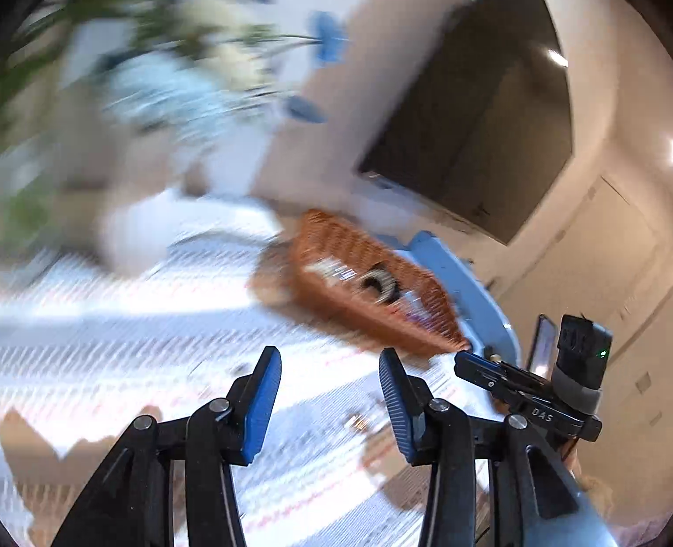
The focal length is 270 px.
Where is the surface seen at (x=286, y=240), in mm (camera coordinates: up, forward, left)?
(53, 423, 79)

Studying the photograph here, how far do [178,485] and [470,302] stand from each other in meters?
0.63

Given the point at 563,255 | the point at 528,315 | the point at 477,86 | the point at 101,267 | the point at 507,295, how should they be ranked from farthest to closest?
the point at 507,295
the point at 528,315
the point at 563,255
the point at 477,86
the point at 101,267

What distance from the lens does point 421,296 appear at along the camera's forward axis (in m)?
0.50

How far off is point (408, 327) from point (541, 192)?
93.7 cm

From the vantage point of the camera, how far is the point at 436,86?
0.947 feet

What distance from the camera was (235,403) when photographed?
76 mm

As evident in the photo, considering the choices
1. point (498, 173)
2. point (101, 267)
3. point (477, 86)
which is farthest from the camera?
point (498, 173)

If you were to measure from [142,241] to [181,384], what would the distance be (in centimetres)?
13.4

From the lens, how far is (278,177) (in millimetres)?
417

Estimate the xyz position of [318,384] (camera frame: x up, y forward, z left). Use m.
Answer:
(-0.118, 0.271, 0.019)

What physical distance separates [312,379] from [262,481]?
0.12 m

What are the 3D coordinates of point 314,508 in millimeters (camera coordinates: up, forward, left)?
(-197, 163, 18)

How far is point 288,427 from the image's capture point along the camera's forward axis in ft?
0.71

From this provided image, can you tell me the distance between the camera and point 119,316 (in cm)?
19.6

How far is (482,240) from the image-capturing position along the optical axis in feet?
3.58

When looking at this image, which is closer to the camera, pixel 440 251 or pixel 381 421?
pixel 381 421

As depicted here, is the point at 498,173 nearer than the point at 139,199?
No

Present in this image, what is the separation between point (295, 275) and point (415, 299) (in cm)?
24.6

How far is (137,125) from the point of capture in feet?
0.43

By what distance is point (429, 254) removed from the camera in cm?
66.1

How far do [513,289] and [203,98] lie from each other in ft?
8.86

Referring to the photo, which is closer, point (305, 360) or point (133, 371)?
point (133, 371)
